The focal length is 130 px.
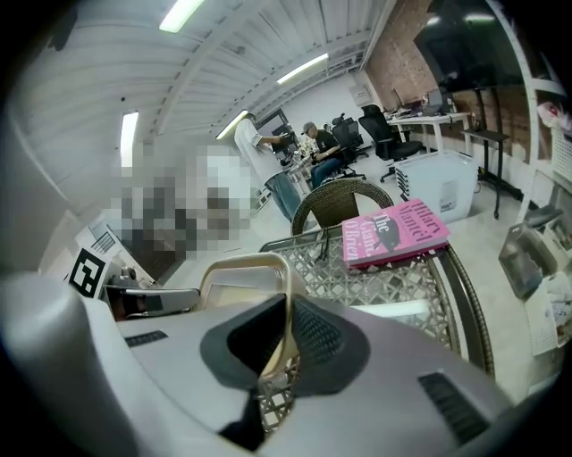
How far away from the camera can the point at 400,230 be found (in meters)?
0.26

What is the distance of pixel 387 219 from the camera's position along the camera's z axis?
308 millimetres

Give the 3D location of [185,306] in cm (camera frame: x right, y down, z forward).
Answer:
(-13.7, 10.2, 13.8)

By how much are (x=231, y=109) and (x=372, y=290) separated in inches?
174.65

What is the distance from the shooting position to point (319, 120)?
356.8cm

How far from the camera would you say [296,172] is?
1.76 m

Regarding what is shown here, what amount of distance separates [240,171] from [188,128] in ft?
6.47

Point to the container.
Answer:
(239, 276)

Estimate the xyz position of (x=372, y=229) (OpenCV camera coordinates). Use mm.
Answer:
(210, 1, 311)

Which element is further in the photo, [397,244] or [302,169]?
[302,169]

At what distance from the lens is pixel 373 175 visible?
81.44 inches

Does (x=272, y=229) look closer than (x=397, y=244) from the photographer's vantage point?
No

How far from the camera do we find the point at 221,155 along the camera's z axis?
11.417 feet

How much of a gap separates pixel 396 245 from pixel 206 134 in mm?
4844

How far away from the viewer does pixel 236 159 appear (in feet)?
12.79

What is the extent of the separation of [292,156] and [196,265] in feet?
11.60

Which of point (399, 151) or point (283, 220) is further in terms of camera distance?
point (283, 220)

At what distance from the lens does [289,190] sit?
59.72 inches
